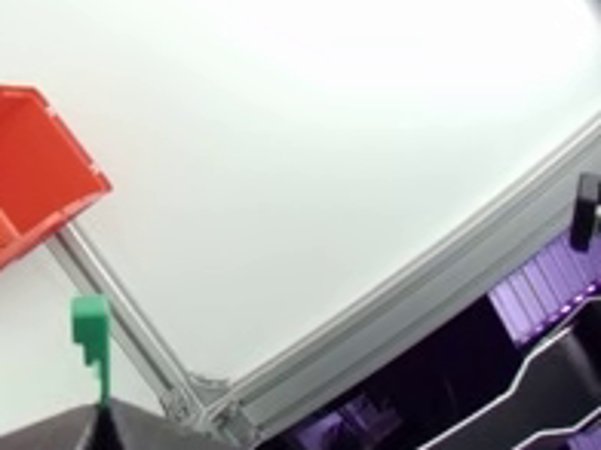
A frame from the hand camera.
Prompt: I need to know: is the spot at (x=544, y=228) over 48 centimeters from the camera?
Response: Yes.

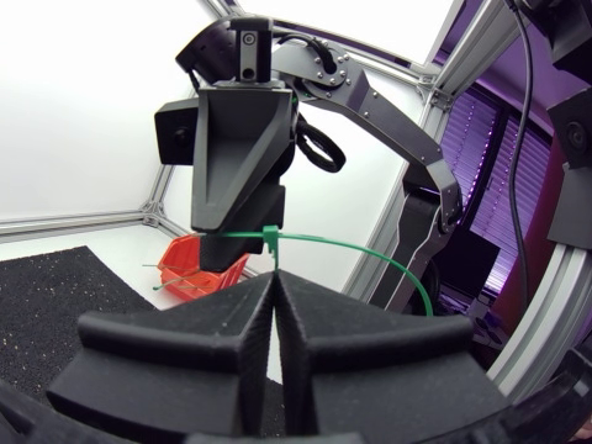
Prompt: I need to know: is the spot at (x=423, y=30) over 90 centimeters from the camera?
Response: No.

